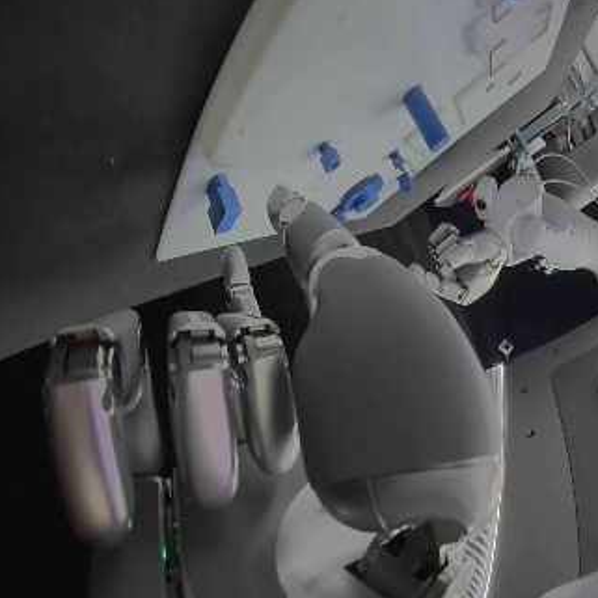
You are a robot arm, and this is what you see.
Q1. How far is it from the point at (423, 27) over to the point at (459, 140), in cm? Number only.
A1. 34.5

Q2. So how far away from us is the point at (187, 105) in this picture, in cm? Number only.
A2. 10.1

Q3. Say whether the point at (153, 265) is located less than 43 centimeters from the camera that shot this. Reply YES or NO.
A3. YES.

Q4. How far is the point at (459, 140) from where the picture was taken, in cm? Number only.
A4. 35.0

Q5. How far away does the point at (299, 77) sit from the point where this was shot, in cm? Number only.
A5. 9.5

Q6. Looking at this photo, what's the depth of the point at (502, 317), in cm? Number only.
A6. 238.3

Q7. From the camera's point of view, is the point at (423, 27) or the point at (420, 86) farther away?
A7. point at (420, 86)

